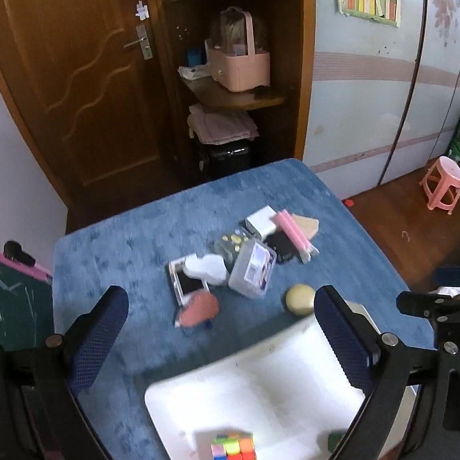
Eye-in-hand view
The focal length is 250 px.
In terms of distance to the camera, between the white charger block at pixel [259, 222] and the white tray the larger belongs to the white charger block.
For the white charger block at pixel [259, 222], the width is 60 mm.
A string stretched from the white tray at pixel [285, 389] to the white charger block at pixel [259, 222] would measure 298 mm.
